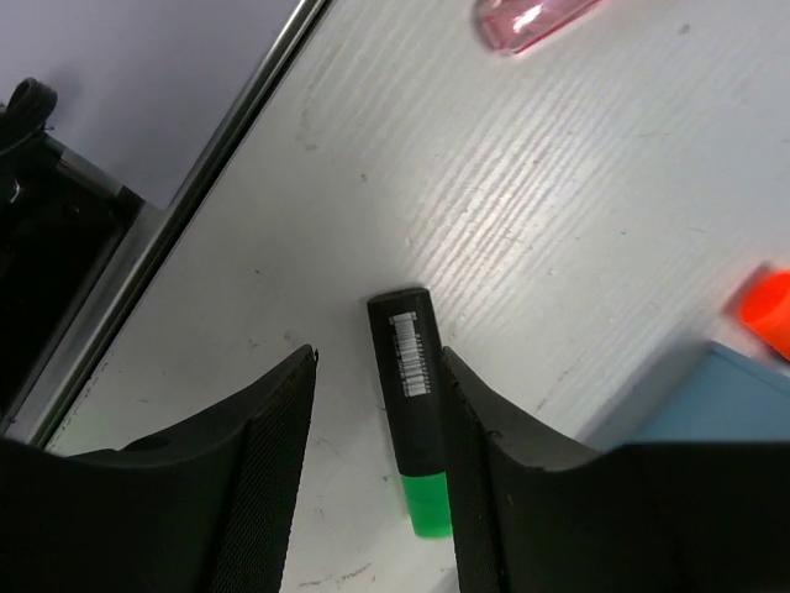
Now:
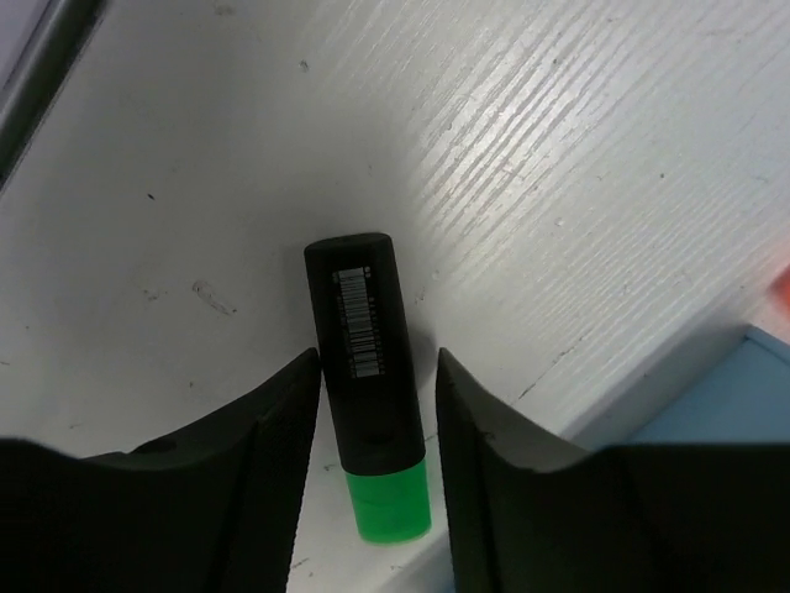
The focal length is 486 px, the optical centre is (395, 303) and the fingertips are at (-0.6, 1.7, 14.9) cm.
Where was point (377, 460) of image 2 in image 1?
[425, 462]
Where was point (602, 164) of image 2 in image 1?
[578, 228]
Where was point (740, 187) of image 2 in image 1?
[683, 237]
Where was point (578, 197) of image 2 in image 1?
[563, 252]
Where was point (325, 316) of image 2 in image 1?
[383, 351]
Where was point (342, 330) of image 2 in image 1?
[397, 360]
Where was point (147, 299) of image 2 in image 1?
[251, 346]
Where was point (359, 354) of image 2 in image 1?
[410, 377]
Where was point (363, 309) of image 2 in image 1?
[412, 343]
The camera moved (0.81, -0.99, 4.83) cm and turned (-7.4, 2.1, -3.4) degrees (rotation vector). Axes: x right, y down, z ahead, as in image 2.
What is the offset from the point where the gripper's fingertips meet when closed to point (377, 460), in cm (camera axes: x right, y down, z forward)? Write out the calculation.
In image 1: (425, 462)
Lens distortion: small
With the camera's turn undone = (425, 462) rotated by (7.4, -2.1, 3.4) degrees = (399, 396)
Disparity in y = 396 − 460 = -64 px
Pixels from centre = 396 − 303 = 93 px
Depth = (focal length × move down − pixels from centre × move ahead) ÷ disparity = (486 × (-0.99) − 93 × 4.83) ÷ (-64) = (-481.14 − 449.19) ÷ (-64) = -930.33 ÷ (-64) = 14.5 cm
Right of the camera = (x − centre x) × depth ÷ focal length = (377 − 395) × 14.5 ÷ 486 = -0.5 cm
Down from the camera = (y − centre y) × depth ÷ focal length = (460 − 303) × 14.5 ÷ 486 = 4.7 cm
Offset = (right, down, depth) − fingertips = (-0.5, 4.7, 14.5) − (-0.6, 1.7, 14.9) = (0.1, 3.0, -0.4) cm
Would closing now pinch that exact spot? maybe
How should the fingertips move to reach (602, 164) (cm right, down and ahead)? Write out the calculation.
In image 1: (578, 228)
Lens distortion: small
With the camera's turn undone = (578, 228) rotated by (7.4, -2.1, 3.4) degrees = (569, 174)
Disparity in x = 569 − 602 = -33 px
Pixels from centre = 569 − 395 = 174 px
Depth = (focal length × move right − pixels from centre × move ahead) ÷ disparity = (486 × 0.81 − 174 × 4.83) ÷ (-33) = (393.66 − 840.42) ÷ (-33) = -446.76 ÷ (-33) = 13.5 cm
Right of the camera = (x − centre x) × depth ÷ focal length = (602 − 395) × 13.5 ÷ 486 = 5.8 cm
Down from the camera = (y − centre y) × depth ÷ focal length = (164 − 303) × 13.5 ÷ 486 = -3.9 cm
Offset = (right, down, depth) − fingertips = (5.8, -3.9, 13.5) − (-0.6, 1.7, 14.9) = (6.4, -5.6, -1.4) cm
Would closing now pinch that exact spot? no
